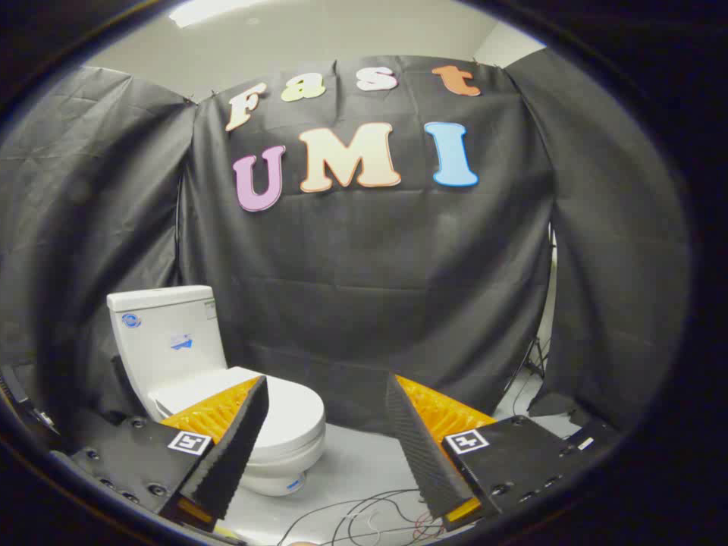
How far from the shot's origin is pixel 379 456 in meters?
0.671

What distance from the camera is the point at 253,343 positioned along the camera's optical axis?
1.014 meters

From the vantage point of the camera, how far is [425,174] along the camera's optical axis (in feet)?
2.522

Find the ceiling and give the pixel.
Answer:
(313,30)

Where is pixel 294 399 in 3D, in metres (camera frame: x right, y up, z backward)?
(-0.153, -0.337, -0.491)

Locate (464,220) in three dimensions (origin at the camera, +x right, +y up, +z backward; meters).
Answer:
(0.335, 0.199, -0.759)

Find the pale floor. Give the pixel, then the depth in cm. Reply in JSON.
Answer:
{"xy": [359, 462], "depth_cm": 62.9}

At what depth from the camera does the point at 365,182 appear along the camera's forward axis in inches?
31.91

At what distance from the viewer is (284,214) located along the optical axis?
0.903 meters

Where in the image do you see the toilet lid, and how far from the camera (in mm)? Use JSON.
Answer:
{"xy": [290, 413], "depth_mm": 424}

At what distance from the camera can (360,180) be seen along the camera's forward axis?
2.663 feet

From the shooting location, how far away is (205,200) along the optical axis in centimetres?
93.7

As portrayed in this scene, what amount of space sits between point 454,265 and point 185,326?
0.872 m

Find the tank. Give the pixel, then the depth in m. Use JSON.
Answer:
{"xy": [169, 341], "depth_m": 0.507}

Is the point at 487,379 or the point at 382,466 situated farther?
the point at 487,379

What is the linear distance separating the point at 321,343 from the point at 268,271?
0.392 m

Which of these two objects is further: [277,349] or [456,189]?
[277,349]

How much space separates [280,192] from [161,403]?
908 millimetres

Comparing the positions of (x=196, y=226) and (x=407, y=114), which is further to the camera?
(x=196, y=226)

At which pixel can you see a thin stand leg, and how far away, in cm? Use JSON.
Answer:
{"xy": [535, 356], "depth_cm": 79.0}

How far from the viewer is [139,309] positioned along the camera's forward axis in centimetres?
43.8

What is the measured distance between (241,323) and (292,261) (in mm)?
437
